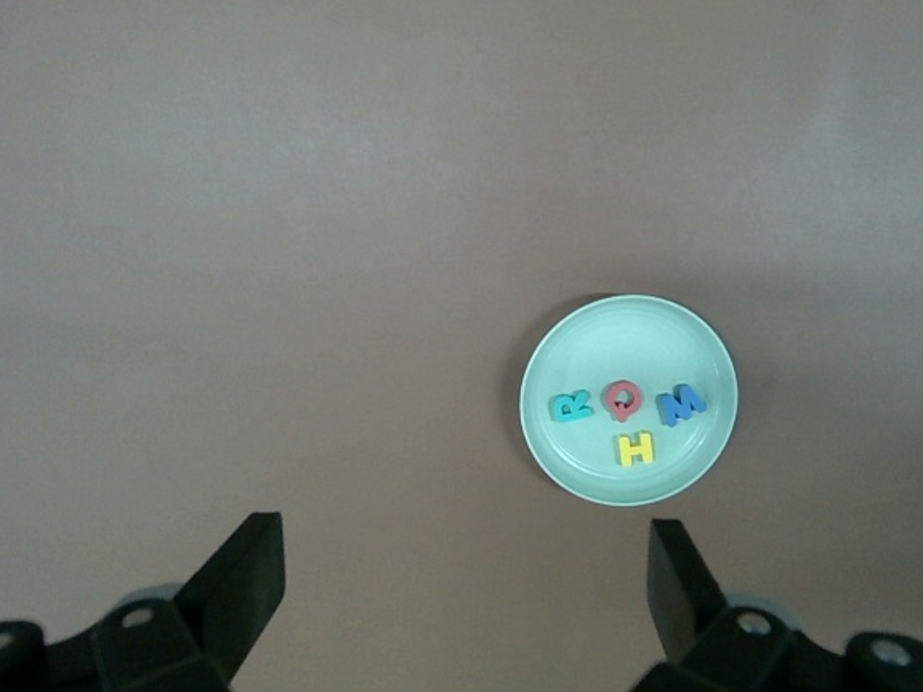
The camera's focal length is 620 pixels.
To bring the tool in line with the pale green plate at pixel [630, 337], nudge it right.
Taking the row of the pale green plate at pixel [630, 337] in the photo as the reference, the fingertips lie below it.
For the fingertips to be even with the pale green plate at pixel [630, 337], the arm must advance 16 in.
